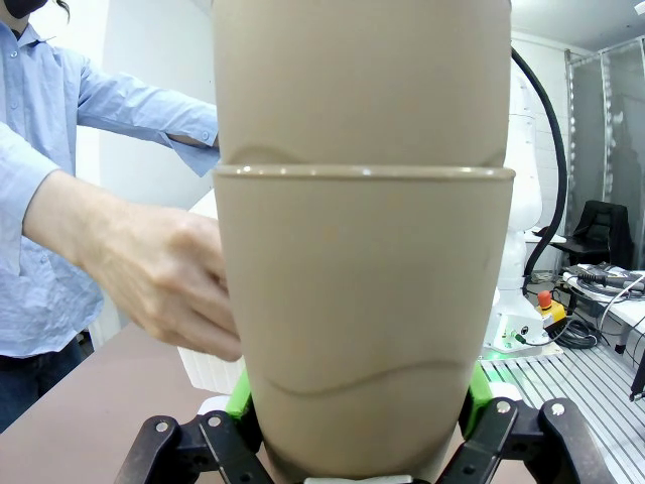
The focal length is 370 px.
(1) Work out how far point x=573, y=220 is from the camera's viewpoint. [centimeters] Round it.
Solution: About 370 cm
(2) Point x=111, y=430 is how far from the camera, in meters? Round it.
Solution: About 0.33 m
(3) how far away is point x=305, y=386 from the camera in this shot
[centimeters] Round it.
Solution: About 8 cm
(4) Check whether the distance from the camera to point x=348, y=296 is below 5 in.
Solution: Yes
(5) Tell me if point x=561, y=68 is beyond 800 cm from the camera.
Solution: No
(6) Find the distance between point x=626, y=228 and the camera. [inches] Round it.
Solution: About 84 in
